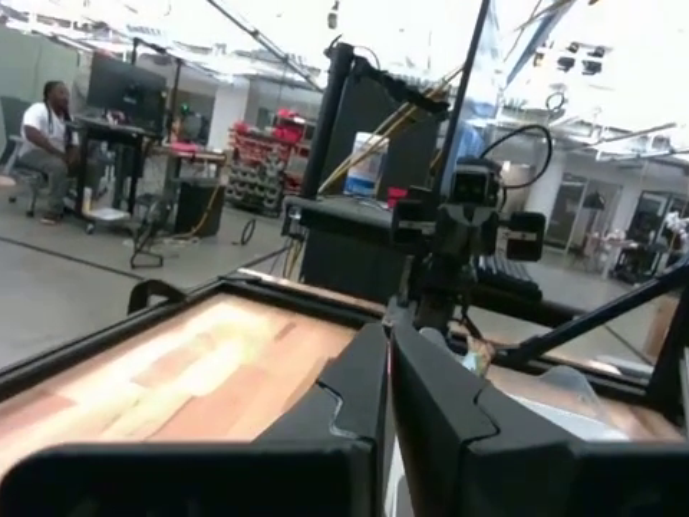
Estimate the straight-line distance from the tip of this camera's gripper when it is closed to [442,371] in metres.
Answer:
0.031

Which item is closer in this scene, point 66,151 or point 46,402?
point 46,402

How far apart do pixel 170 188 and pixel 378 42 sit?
80.61 inches

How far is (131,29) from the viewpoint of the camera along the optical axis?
3912 mm

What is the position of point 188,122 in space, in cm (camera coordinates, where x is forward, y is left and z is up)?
(408.9, 137.0, 119.3)

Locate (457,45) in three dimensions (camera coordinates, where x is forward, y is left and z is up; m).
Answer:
(3.686, -0.894, 1.693)

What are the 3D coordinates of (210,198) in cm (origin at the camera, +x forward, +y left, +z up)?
(362.5, 104.5, 46.4)

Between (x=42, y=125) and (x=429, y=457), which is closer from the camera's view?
(x=429, y=457)

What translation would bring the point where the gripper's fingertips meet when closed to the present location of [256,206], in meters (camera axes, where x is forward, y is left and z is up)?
(4.044, 0.797, 0.487)

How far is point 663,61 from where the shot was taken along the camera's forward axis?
11.448 feet

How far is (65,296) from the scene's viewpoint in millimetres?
2134

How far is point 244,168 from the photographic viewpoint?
13.406 ft

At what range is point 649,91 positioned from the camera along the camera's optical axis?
3.569 metres

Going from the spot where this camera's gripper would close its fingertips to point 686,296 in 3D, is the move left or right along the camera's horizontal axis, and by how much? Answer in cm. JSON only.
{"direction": "right", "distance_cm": 48.3}

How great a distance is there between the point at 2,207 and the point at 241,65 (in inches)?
84.57

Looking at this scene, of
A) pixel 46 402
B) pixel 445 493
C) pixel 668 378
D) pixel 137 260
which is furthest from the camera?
pixel 137 260

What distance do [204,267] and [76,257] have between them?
685mm

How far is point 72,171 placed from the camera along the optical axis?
3523 mm

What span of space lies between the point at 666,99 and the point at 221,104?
3626 millimetres

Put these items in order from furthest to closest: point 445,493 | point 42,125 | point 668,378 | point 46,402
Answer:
1. point 42,125
2. point 668,378
3. point 46,402
4. point 445,493

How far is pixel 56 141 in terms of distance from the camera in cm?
344.2

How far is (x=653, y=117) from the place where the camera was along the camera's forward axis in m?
3.603

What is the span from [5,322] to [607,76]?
13.800ft

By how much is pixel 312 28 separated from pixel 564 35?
2.014 metres

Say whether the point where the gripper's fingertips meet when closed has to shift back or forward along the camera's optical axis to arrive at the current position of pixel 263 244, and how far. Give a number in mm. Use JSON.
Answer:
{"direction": "forward", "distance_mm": 3266}

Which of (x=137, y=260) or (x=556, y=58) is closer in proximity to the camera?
(x=137, y=260)

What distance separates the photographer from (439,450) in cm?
6.7
